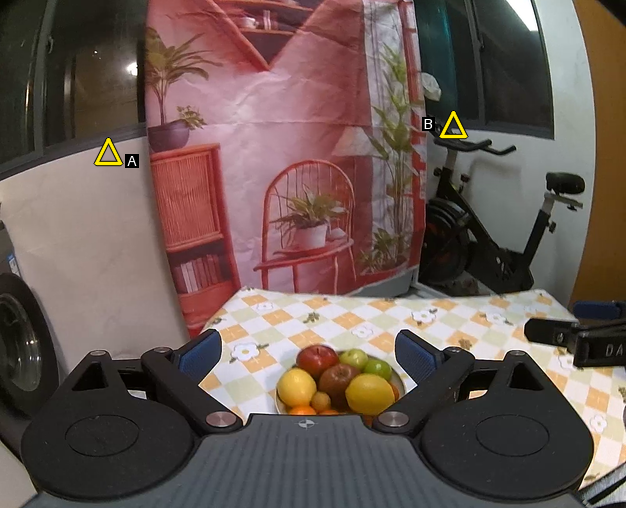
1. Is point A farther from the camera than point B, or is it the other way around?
point B
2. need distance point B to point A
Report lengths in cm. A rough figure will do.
191 cm
